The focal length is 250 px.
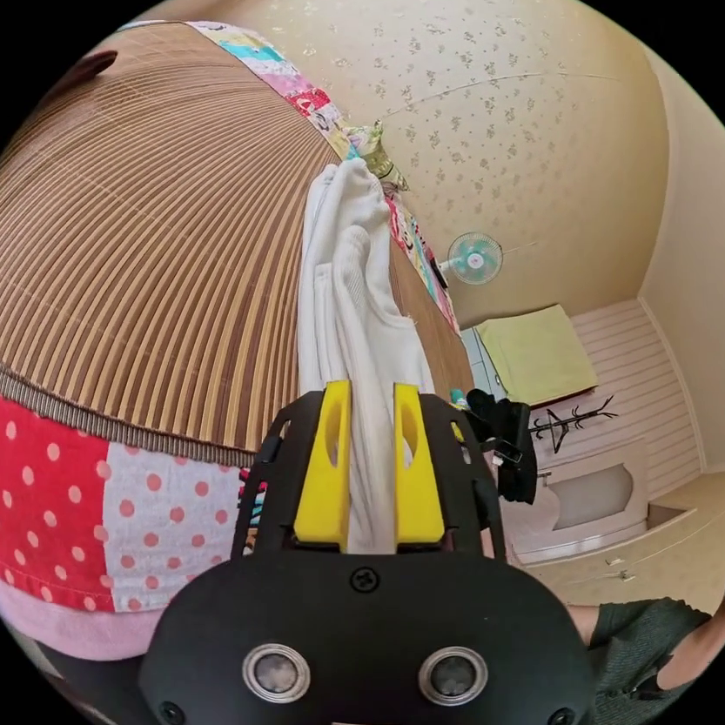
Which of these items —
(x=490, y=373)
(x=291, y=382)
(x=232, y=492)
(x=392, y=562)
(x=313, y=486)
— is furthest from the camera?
(x=490, y=373)

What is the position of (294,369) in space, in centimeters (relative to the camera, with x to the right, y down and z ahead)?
(-7.3, 0.7, 25.9)

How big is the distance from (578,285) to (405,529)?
9.655ft

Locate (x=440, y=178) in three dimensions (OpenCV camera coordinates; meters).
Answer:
(0.458, -1.148, 1.247)

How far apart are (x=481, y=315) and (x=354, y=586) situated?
264.7 centimetres

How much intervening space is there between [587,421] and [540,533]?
4.010 ft

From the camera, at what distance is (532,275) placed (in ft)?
6.082

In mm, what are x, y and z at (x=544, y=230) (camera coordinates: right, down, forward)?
(1380, -1077, 1449)

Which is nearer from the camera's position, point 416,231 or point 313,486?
point 313,486

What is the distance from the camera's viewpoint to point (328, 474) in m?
0.075

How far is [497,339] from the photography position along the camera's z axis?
222.7cm

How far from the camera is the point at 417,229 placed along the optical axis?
1473 millimetres

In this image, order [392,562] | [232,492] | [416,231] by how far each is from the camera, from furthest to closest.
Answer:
[416,231], [232,492], [392,562]

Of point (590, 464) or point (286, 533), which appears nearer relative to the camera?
point (286, 533)

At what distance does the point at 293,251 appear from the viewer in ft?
1.067

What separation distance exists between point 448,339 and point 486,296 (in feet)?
4.371

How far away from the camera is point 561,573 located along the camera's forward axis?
2.739 feet

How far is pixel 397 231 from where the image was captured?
41.93 inches

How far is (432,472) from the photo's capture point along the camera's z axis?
0.074 m

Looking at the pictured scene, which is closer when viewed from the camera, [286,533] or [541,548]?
[286,533]

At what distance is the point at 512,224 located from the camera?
146.1 centimetres

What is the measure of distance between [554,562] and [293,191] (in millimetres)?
2339

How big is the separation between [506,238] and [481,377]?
1232 mm
